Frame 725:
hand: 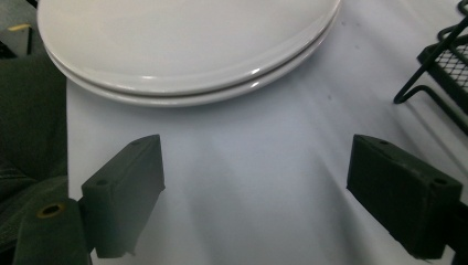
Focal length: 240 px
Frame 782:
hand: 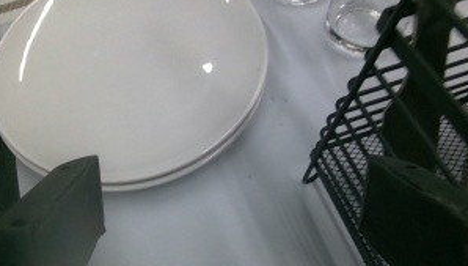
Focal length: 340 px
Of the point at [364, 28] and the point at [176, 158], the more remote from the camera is the point at [364, 28].
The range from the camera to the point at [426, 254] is 3 inches.
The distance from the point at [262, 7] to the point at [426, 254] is 10 inches.
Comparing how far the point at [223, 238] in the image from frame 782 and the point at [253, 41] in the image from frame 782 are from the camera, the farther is the point at [253, 41] in the image from frame 782.
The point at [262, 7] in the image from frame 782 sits 12 inches from the camera.
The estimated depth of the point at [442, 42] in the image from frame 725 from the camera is 4 inches.
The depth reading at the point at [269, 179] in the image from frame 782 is 9 inches.
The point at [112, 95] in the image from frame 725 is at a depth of 5 inches.
